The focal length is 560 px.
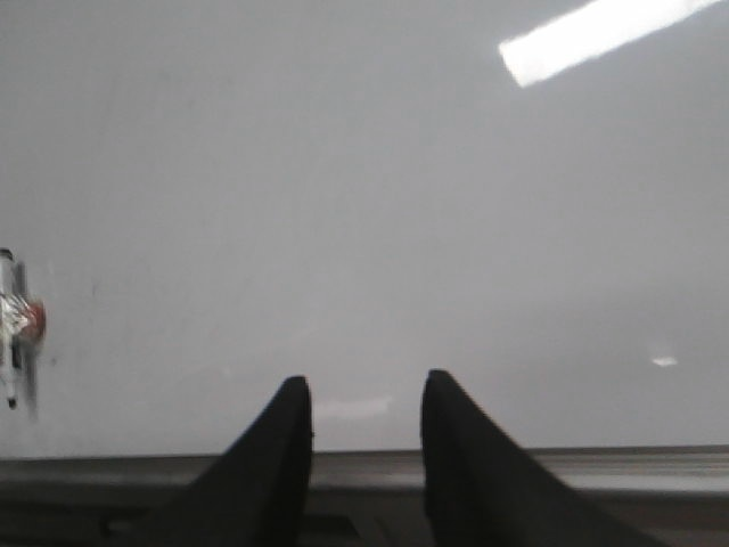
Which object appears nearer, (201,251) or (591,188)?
(591,188)

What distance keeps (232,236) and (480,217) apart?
167mm

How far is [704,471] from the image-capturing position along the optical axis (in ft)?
0.693

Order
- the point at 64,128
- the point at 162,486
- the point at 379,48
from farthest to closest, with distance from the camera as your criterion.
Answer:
the point at 64,128 > the point at 162,486 > the point at 379,48

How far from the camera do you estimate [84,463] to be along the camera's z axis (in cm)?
40.5

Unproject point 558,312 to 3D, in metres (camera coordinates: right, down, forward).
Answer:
(0.084, 0.023, 0.249)

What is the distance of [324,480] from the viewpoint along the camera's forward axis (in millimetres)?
296

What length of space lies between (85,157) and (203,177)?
13.8 centimetres

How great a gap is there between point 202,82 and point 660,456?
1.154ft

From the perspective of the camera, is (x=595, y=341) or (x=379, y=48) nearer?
(x=595, y=341)

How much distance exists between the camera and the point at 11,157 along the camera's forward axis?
0.512 meters

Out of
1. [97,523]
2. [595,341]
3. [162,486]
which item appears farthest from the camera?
[97,523]

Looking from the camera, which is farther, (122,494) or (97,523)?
(97,523)

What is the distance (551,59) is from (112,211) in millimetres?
331

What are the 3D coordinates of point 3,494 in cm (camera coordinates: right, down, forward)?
(-30.5, 19.4, 46.8)

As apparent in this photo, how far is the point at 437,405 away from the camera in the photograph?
9.7cm

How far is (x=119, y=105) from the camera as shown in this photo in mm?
439

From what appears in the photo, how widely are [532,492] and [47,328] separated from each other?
1.557 ft

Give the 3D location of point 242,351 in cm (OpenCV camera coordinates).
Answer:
(-7.8, 5.6, 34.5)

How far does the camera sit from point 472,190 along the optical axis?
278 millimetres

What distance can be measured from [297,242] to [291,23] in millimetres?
142

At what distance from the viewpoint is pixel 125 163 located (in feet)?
1.400

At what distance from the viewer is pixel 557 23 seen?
266 millimetres
